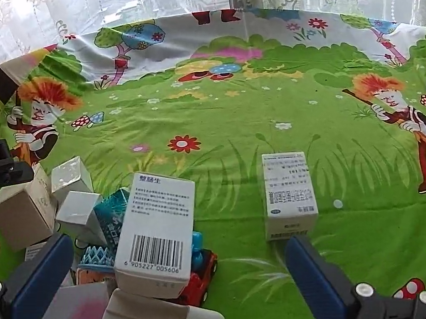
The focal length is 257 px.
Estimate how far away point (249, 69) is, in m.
0.42
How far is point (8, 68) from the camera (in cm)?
36.3
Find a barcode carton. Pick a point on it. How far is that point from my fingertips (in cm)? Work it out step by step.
Where the fingertips would meet: pixel (182, 229), depth ~ 12.9 cm
Barcode carton: pixel (156, 229), depth ~ 13.5 cm
Forward = object depth - fingertip depth = 13.5 - 12.9 = 0.6 cm
Right of the fingertips ~ -1.4 cm
Down from the fingertips ~ 0.2 cm
Straight-line distance = sqrt(forward**2 + right**2 + down**2) = sqrt(0.6**2 + (-1.4)**2 + 0.2**2) = 1.5 cm
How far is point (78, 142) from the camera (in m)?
0.36
